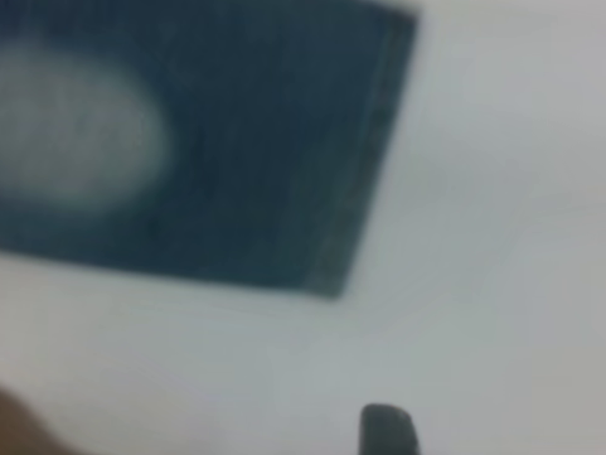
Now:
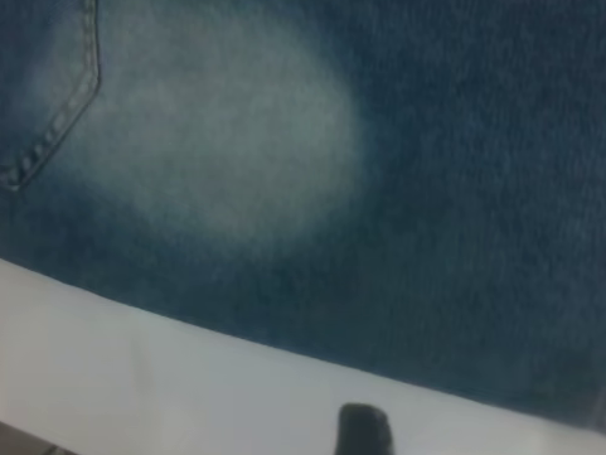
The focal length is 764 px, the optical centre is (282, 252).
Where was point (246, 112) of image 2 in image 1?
[86, 118]
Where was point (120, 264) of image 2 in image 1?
out of view
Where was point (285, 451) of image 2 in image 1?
[108, 343]
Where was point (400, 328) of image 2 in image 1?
[191, 247]
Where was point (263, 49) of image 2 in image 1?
[99, 79]
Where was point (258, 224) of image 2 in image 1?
[93, 190]
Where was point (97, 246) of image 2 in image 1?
out of view
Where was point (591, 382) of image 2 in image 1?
[307, 264]
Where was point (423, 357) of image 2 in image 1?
[207, 264]
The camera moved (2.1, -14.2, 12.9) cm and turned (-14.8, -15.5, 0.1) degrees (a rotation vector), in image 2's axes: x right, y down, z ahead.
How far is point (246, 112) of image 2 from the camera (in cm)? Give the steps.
Match in image 1: (86, 118)
Lens distortion: small
With the camera's turn undone = (86, 118) rotated by (14.8, 15.5, -0.1) degrees = (290, -93)
Disparity in y = -93 - 112 = -205 px
Pixels from centre = -93 - 252 = -345 px
Depth = (focal length * move down - pixels from centre * move ahead) / disparity = (764 * (-14.2) - (-345) * 12.9) / (-205) = (-10848.8 - (-4450.5)) / (-205) = -6398.3 / (-205) = 31.2 cm
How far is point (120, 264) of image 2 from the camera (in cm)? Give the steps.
Match in image 1: out of view, so can't triangulate
Depth by eye ~ 34.5 cm
